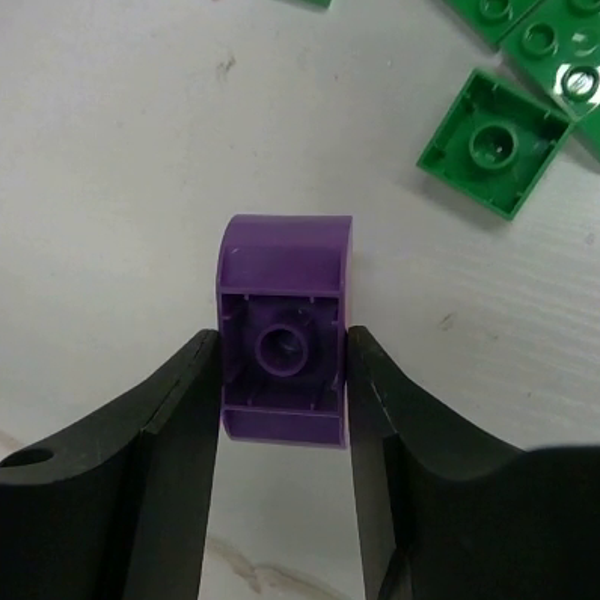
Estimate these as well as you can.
Q1. Pulling the longer green lego @ (593,47) toward the side edge of the photo it's farthest from: left or right?
A. left
B. right
A1. A

Q2. Sweeping your gaze from the left side of the picture, which of the purple brick @ (284,266) or the longer green lego @ (593,47) would you notice earlier?
A. the purple brick
B. the longer green lego
A2. A

Q3. If y grows downward from the top of the photo, does the longer green lego @ (593,47) have a smaller y than the purple brick @ (284,266)?
A. yes
B. no
A3. A

